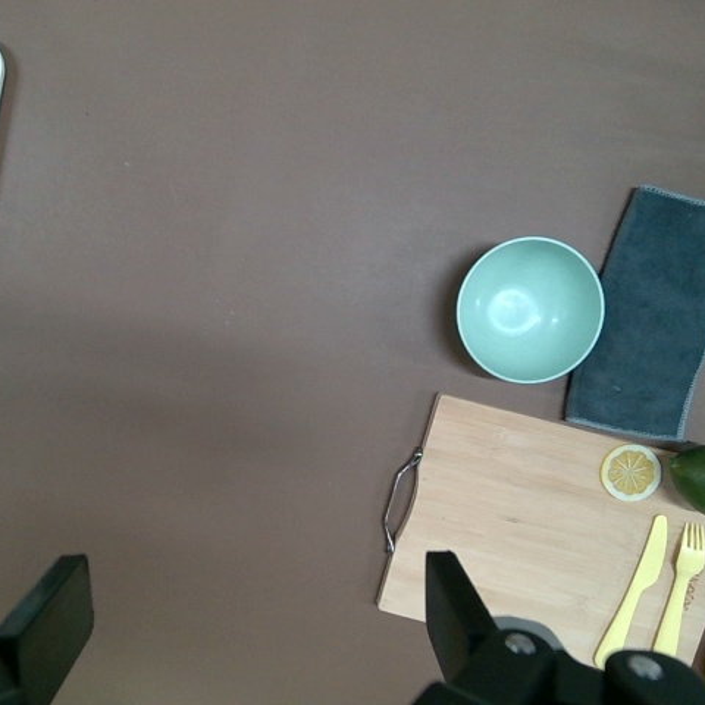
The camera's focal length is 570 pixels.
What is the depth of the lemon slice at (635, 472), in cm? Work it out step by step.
True size: about 5.8 cm
Edges: (601, 472), (660, 472)
Size in pixels = 660 - 601 = 59 px
Depth = focal length * true size / size in pixels = 570 * 5.8 / 59 = 56.0 cm
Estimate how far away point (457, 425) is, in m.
0.569
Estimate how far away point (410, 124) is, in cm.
55.3
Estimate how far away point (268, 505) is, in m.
0.595
